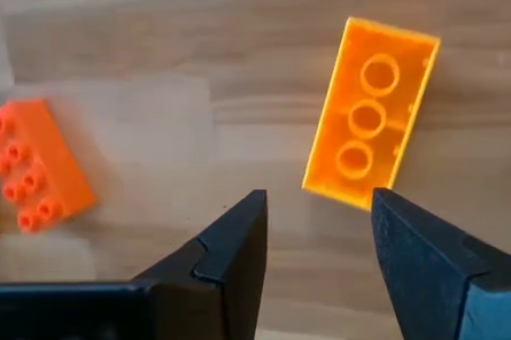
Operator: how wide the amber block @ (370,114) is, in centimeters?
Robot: Around 3.3 centimeters across.
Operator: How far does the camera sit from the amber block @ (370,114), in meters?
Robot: 0.136 meters, roughly.
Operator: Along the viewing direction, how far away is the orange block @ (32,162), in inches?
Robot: Somewhere near 7.3 inches.
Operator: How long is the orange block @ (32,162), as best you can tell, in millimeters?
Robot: Probably 64 millimeters.
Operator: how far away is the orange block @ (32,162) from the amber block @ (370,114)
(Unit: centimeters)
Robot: ~16.8 centimeters
